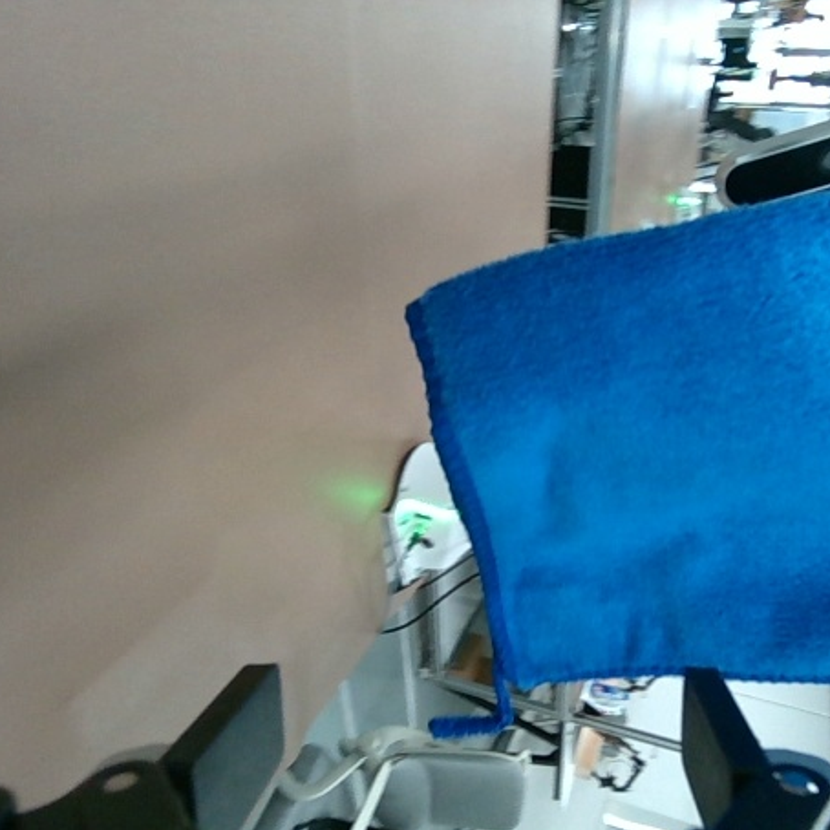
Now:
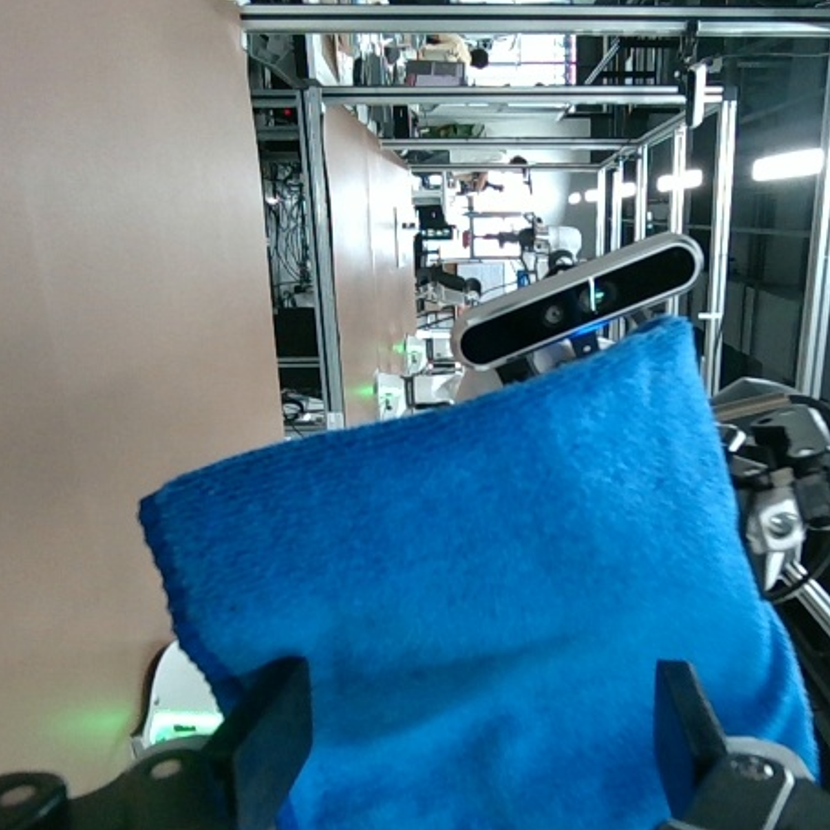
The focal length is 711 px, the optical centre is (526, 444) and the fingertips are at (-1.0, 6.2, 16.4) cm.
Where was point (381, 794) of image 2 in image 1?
[570, 578]
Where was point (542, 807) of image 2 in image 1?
[710, 619]
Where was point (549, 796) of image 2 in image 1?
[718, 612]
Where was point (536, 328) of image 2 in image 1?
[811, 173]
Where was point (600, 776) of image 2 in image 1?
[770, 606]
